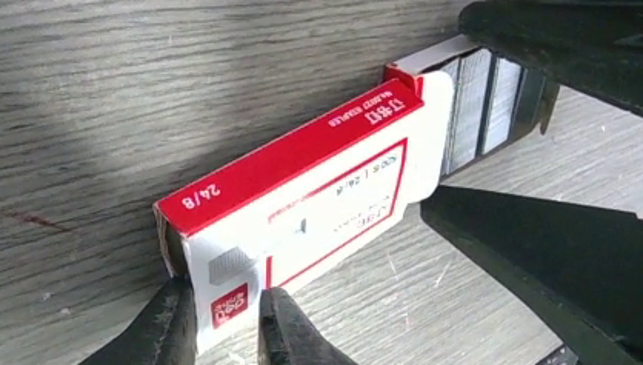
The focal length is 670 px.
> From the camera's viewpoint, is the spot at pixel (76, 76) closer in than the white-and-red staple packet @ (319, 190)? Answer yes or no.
Yes
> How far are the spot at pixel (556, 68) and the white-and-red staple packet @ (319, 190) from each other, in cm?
6
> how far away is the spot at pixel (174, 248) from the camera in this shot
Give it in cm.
13
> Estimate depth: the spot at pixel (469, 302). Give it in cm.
28
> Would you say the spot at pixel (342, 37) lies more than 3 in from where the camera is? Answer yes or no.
Yes
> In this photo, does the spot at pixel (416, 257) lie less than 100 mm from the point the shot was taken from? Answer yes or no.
No
